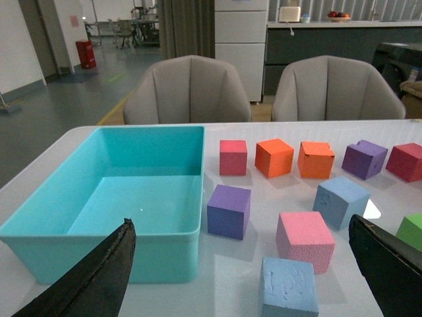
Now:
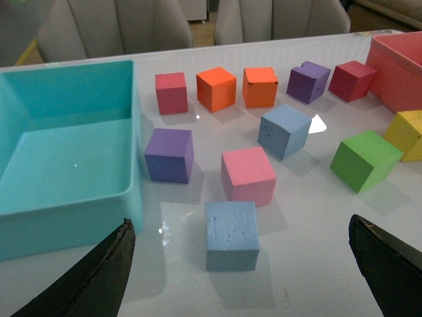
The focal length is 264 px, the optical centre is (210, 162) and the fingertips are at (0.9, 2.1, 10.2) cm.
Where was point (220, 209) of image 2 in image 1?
[277, 265]
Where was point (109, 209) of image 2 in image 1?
[167, 248]
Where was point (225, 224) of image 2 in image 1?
[283, 280]
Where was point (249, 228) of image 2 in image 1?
[307, 288]
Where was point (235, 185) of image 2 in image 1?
[292, 245]
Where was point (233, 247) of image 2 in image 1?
[290, 305]
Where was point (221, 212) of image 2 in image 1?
[279, 268]
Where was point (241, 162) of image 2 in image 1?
[299, 224]
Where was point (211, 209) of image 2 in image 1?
[268, 263]
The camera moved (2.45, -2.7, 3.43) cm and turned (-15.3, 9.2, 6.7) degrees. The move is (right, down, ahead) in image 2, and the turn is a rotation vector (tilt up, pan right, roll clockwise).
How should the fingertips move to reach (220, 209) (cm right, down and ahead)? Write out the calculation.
Match in image 1: (277, 265)
Lens distortion: small
Corrected for the turn = (277, 265) rotated by (15.3, -9.2, -6.7) degrees = (237, 183)
Disparity in y = 183 − 209 = -26 px
Pixels from centre = 183 − 162 = 21 px
Depth = (focal length × move down − pixels from centre × move ahead) / disparity = (264 × (-2.7) − 21 × 3.43) / (-26) = (-712.8 − 72.03) / (-26) = -784.83 / (-26) = 30.2 cm
Right of the camera = (x − centre x) × depth / focal length = (220 − 210) × 30.2 / 264 = 1.1 cm
Down from the camera = (y − centre y) × depth / focal length = (209 − 162) × 30.2 / 264 = 5.4 cm
Offset = (right, down, depth) − fingertips = (1.1, 5.4, 30.2) − (0.9, 2.1, 10.2) = (0.2, 3.3, 20.0) cm
Between the fingers? no
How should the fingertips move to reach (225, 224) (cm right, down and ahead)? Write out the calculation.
Match in image 1: (283, 280)
Lens distortion: small
Corrected for the turn = (283, 280) rotated by (15.3, -9.2, -6.7) degrees = (243, 195)
Disparity in y = 195 − 224 = -29 px
Pixels from centre = 195 − 162 = 33 px
Depth = (focal length × move down − pixels from centre × move ahead) / disparity = (264 × (-2.7) − 33 × 3.43) / (-29) = (-712.8 − 113.19) / (-29) = -825.99 / (-29) = 28.5 cm
Right of the camera = (x − centre x) × depth / focal length = (225 − 210) × 28.5 / 264 = 1.6 cm
Down from the camera = (y − centre y) × depth / focal length = (224 − 162) × 28.5 / 264 = 6.7 cm
Offset = (right, down, depth) − fingertips = (1.6, 6.7, 28.5) − (0.9, 2.1, 10.2) = (0.7, 4.6, 18.3) cm
Between the fingers? no
